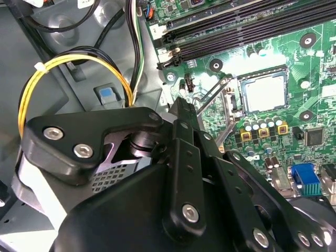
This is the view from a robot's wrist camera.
From where this photo was taken, how far away is the thin metal lever @ x=213, y=97 in millimeters? Number only. 204
Which is the more faraway one, the point at x=210, y=79 or the point at x=58, y=214? point at x=210, y=79
Now find how far the thin metal lever @ x=213, y=97 is from the point at x=27, y=236. I need it in millimeters. Number only. 177
Where along the depth axis is the point at x=11, y=169, counting from the camera in millimeters? Number only. 151
farther from camera: the point at x=125, y=40 than the point at x=27, y=236? Yes or no? yes
Estimate how far the point at x=217, y=104 lies from the point at x=210, y=79 in the physical scene. I need it in millimeters. Number only. 28
